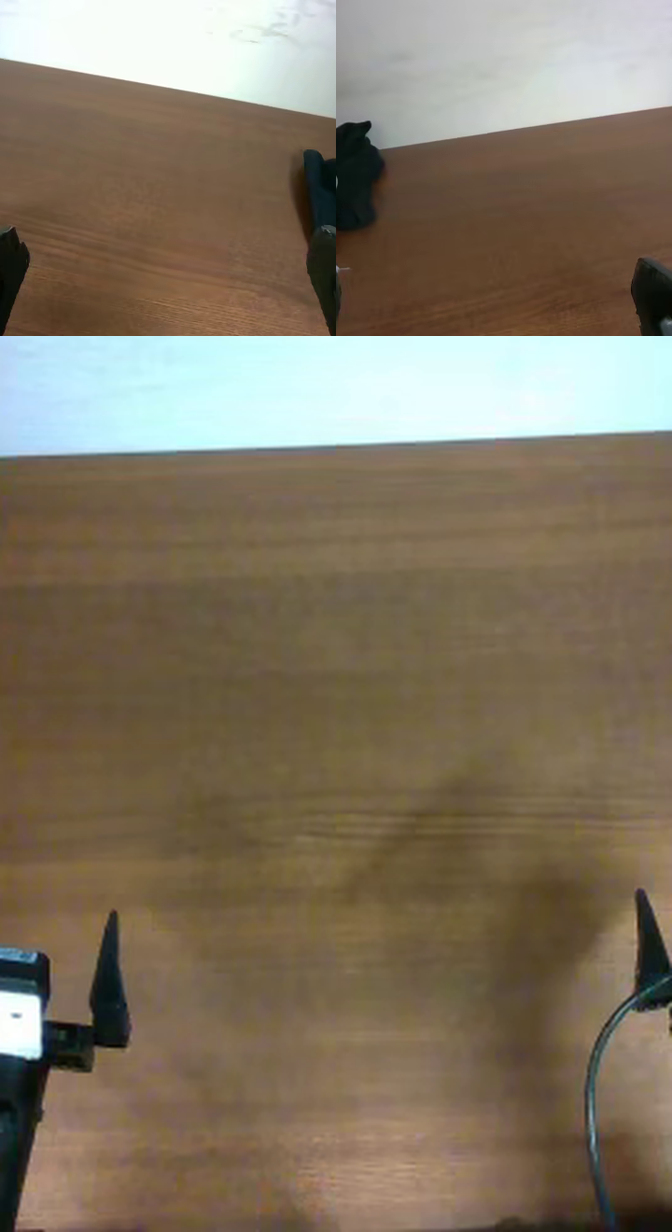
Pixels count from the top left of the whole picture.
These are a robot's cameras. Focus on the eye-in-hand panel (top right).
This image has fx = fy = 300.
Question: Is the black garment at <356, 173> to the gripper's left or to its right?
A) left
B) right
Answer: A) left

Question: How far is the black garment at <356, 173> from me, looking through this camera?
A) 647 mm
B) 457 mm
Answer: B) 457 mm

